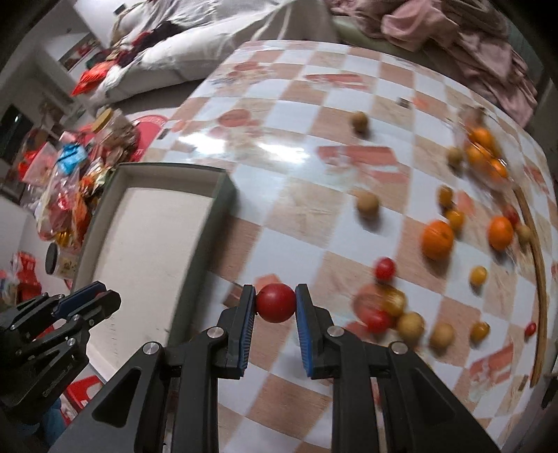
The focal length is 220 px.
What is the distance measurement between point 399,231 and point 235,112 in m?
0.273

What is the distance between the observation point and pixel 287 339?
7.01 inches

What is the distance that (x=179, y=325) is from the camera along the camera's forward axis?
0.176 meters

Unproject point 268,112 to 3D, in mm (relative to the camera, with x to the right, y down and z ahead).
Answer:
(-8, -176, 265)

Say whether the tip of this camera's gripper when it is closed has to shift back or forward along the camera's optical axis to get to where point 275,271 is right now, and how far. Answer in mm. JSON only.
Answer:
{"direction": "forward", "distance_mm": 70}

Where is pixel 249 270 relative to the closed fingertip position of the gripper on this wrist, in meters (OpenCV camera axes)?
(-0.024, -0.005, 0.075)

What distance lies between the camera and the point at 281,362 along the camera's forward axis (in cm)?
17.3

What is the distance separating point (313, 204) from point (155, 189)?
21.3 centimetres

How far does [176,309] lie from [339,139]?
0.251m

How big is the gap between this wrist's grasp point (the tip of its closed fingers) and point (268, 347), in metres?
0.082

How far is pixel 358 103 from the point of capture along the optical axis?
0.242m

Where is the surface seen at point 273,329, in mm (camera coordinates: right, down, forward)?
(-1, 84, 183)

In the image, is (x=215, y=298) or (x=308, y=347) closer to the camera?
(x=308, y=347)

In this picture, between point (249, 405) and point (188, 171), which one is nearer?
point (249, 405)

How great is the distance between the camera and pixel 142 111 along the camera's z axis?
134.4cm

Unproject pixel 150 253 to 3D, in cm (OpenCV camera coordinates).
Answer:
(-15.0, 1.9, 23.0)

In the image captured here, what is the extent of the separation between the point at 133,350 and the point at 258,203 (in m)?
0.236

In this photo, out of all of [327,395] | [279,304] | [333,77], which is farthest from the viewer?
[333,77]

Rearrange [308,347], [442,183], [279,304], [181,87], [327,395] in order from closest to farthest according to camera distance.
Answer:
[308,347] < [279,304] < [327,395] < [442,183] < [181,87]

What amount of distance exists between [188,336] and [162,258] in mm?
93

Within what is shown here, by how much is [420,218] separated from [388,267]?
0.243ft

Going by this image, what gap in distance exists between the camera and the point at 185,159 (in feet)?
0.886

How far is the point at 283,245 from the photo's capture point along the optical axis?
205 millimetres

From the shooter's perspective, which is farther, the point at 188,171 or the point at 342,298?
the point at 188,171

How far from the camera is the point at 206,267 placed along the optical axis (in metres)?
0.211

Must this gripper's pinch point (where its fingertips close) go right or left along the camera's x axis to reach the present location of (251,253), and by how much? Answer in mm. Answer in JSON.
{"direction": "left", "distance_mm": 22}

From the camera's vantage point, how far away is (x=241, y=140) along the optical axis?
0.257m
